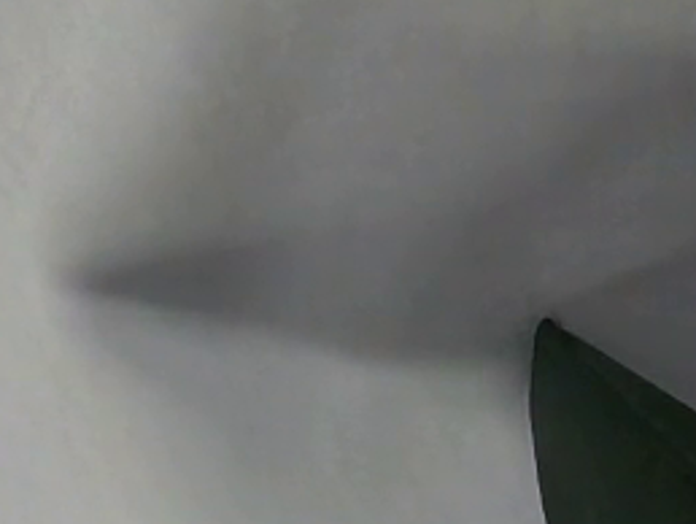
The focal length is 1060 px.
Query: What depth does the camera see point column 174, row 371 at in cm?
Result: 16.9 cm.
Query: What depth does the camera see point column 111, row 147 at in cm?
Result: 15.2 cm.
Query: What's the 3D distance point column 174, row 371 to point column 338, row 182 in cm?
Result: 4.5 cm.
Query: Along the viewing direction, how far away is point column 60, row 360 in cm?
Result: 17.3 cm.
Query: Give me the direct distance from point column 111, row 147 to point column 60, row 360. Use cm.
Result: 4.1 cm.
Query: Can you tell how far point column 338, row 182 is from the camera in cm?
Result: 14.6 cm.
